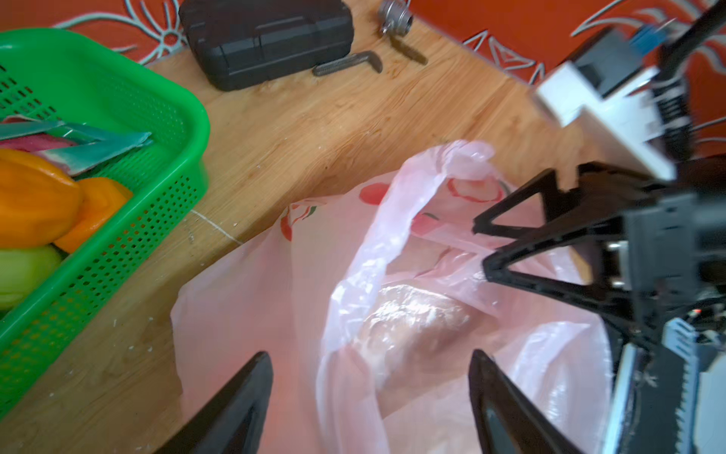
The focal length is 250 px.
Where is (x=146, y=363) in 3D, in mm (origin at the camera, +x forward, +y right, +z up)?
(247, -217, -132)

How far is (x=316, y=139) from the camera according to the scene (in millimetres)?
384

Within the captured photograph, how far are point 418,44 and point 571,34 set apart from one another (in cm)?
28.5

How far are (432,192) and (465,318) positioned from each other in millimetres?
206

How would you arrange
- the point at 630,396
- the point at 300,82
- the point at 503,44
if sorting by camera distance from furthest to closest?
the point at 503,44 → the point at 300,82 → the point at 630,396

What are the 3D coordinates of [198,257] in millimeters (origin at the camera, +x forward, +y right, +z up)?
(294, -198, -42)

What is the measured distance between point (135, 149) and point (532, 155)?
58.5cm

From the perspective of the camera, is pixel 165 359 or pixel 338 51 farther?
pixel 338 51

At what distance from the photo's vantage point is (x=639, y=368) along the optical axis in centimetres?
29.5

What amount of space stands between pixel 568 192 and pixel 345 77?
0.377 meters

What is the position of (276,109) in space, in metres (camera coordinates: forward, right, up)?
(0.399, -0.145, 0.160)

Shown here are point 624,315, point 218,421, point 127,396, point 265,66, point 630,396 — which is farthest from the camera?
point 265,66

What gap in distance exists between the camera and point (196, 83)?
1.314 ft

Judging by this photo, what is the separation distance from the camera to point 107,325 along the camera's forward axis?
25.6 centimetres

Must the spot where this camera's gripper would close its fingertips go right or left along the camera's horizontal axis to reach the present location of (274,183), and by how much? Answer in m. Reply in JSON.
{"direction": "left", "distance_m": 0.127}

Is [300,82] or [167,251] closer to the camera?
[167,251]

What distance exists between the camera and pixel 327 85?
17.08 inches

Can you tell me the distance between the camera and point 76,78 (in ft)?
1.005

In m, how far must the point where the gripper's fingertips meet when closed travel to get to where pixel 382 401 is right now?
0.200

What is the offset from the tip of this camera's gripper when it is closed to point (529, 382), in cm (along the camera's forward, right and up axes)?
(10.9, 12.9, -7.1)

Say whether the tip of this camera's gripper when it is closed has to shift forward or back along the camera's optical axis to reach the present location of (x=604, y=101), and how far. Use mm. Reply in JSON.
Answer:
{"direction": "forward", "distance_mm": 55}

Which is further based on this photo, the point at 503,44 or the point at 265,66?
the point at 503,44

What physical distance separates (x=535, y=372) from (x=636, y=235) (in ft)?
0.434

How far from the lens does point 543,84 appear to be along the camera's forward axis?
157 mm

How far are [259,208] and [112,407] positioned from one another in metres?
0.218

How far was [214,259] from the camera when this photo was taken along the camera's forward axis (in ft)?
0.969

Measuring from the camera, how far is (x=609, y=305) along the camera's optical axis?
0.148 meters
